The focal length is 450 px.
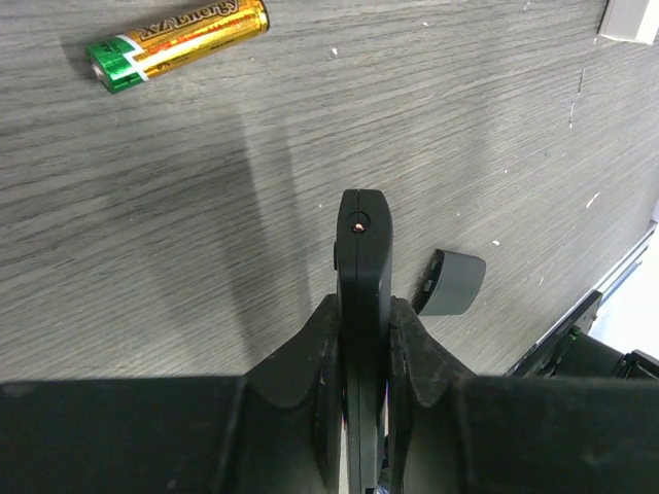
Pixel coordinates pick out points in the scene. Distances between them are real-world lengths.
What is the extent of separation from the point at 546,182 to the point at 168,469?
1.030ft

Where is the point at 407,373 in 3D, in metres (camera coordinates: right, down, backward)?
(0.014, 0.023, -0.080)

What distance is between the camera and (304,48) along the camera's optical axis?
0.444ft

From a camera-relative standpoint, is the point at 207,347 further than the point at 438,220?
No

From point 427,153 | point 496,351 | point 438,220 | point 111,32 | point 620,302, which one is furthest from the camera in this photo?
point 620,302

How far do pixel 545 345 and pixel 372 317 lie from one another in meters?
0.426

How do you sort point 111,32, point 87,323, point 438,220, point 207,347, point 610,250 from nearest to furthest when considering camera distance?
point 111,32 < point 87,323 < point 207,347 < point 438,220 < point 610,250

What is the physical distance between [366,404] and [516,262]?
9.48 inches

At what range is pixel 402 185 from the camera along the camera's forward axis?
192 mm

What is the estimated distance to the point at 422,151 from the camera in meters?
0.192

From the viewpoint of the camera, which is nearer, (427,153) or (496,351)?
(427,153)

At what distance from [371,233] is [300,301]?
0.083 meters

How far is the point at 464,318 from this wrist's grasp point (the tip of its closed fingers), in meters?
0.169

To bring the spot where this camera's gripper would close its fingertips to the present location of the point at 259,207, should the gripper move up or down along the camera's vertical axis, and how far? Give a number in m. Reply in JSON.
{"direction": "up", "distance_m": 0.032}

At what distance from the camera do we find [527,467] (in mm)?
29

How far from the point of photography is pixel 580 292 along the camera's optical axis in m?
0.482

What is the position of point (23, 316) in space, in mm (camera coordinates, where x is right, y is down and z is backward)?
(-75, 17, -116)

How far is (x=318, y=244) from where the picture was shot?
17.3 centimetres

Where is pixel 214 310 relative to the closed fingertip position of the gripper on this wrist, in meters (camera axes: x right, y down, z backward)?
(-0.049, 0.003, -0.005)

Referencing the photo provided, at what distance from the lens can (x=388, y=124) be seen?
172 mm

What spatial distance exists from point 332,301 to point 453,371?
0.059 metres

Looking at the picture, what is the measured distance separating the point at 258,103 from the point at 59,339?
0.084 m

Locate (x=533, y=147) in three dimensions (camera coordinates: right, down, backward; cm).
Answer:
(12.5, -6.1, -26.1)

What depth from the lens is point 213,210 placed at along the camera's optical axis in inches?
5.44

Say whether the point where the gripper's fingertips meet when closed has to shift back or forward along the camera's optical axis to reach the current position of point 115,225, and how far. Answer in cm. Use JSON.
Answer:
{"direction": "back", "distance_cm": 2.7}

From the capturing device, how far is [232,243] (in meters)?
0.148

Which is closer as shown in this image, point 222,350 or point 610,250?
point 222,350
